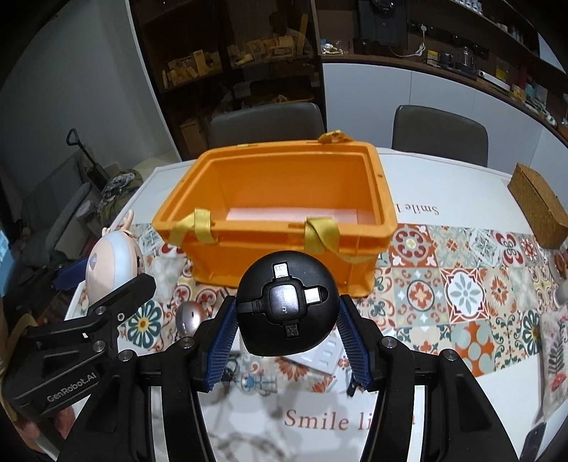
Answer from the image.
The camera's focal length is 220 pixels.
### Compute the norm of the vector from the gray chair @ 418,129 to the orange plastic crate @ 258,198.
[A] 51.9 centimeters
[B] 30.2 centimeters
[A]

